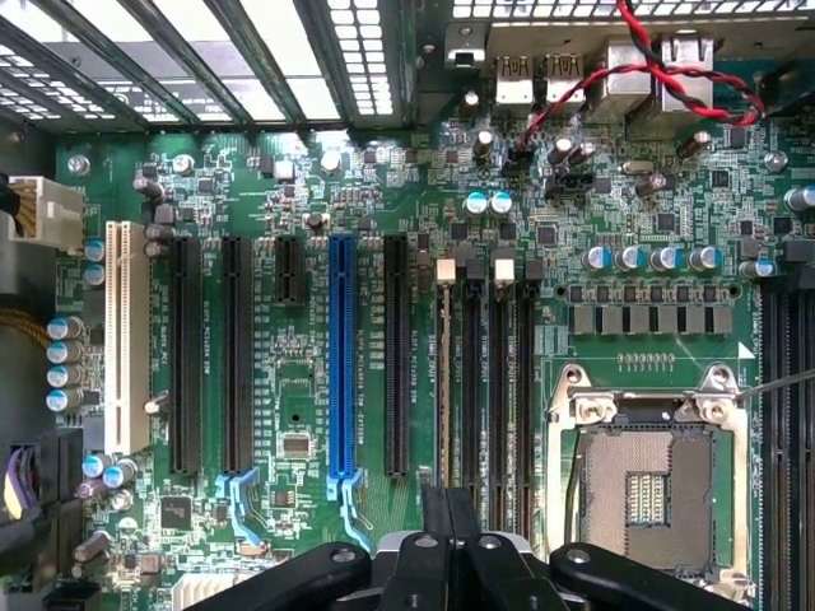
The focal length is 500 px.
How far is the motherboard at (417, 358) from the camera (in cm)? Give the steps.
Physical size ≈ 27.6 cm
Endpoints: (53, 360), (772, 357)
Size in the image = √((772 − 53)² + (360 − 357)²) = 719 px
Depth = focal length × physical size / size in the image = 500 × 27.6 / 719 = 19.2 cm
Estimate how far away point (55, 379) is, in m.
0.190
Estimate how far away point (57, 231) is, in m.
0.183
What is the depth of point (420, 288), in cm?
19.6
